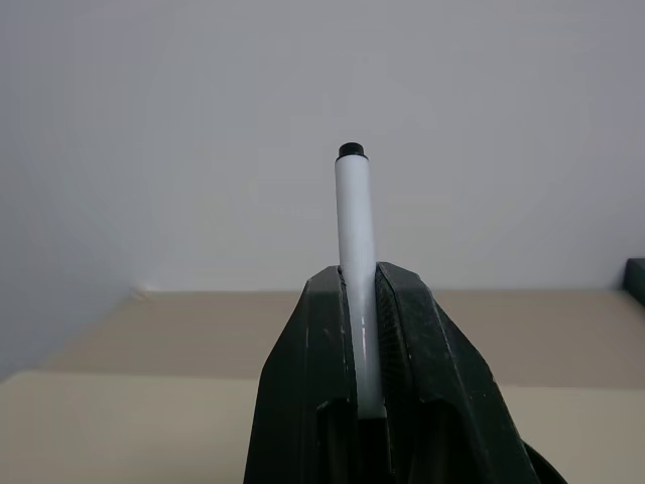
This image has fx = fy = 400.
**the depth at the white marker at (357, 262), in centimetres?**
Its depth is about 9.1 cm.

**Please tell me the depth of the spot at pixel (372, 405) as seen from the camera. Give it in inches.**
Depth: 2.9 in.

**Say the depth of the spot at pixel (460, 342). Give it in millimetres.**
Depth: 65 mm.

